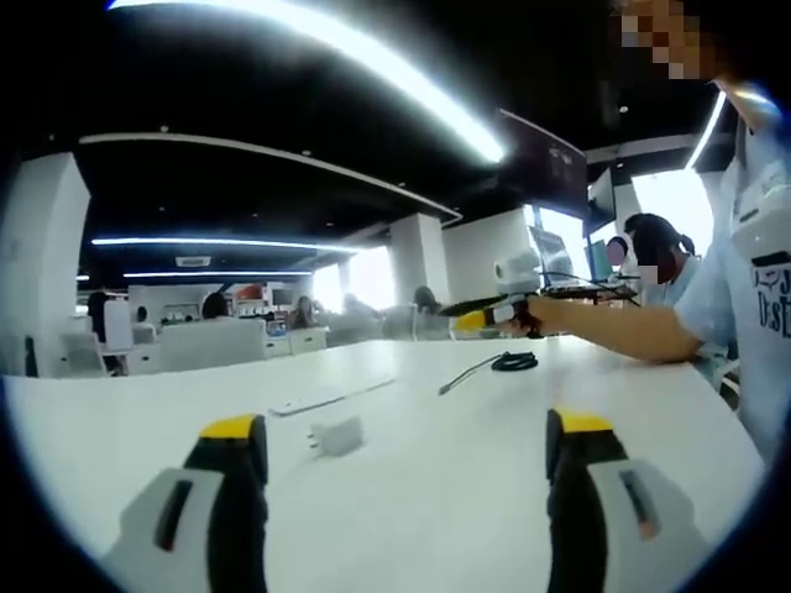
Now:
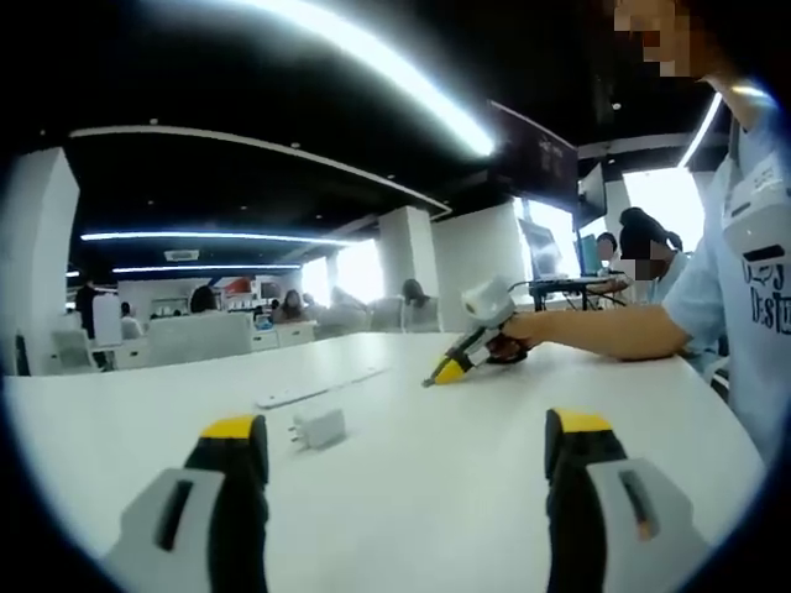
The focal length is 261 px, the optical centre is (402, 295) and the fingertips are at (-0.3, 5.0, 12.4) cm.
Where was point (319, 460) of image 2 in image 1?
[336, 466]
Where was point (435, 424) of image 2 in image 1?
[449, 431]
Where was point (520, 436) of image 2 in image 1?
[532, 442]
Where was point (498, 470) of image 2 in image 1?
[509, 475]
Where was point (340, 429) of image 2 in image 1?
[358, 436]
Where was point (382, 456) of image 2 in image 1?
[398, 462]
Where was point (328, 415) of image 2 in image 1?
[345, 422]
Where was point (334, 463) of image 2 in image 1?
[347, 470]
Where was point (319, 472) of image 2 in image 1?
[336, 477]
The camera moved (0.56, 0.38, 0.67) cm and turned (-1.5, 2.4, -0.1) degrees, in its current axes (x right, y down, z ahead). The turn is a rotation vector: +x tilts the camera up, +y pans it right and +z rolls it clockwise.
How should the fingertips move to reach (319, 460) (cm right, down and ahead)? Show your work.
Match in image 1: (336, 466)
Lens distortion: too large to triangulate
Depth ~ 20.3 cm
Right of the camera ~ -7.9 cm
Down from the camera ~ 15.7 cm
From the fingertips = (right, down, depth) - fingertips = (-7.9, 15.7, 20.3) - (-0.3, 5.0, 12.4) = (-7.6, 10.7, 7.9) cm
Between the fingers? no
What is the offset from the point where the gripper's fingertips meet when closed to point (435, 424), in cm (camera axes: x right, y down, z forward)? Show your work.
Match in image 1: (449, 431)
Lens distortion: too large to triangulate
Depth ~ 26.8 cm
Right of the camera ~ 3.8 cm
Down from the camera ~ 14.6 cm
From the fingertips = (right, down, depth) - fingertips = (3.8, 14.6, 26.8) - (-0.3, 5.0, 12.4) = (4.1, 9.6, 14.4) cm
Between the fingers? no
